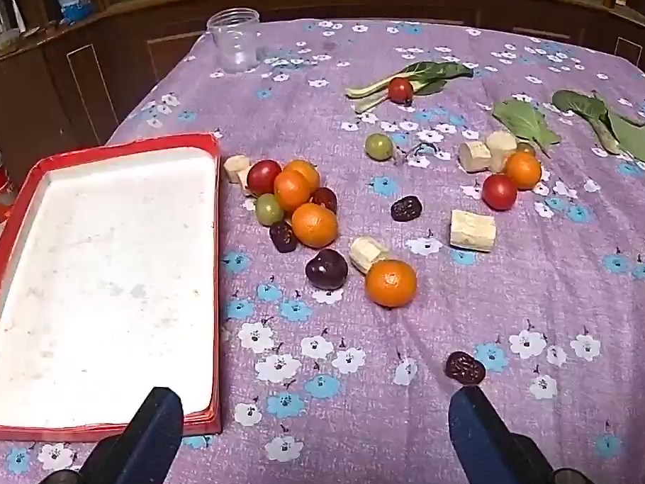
Q1. If you stood beside the camera facing the same way as the lens, which side is the tray at <98, 294> on, left or right? Answer in JSON.
A1. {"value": "left"}

Q2. Which of the tray at <98, 294> or the orange at <390, 281> could be photographed in full against the smaller backdrop? Answer in JSON.
A2. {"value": "the orange"}

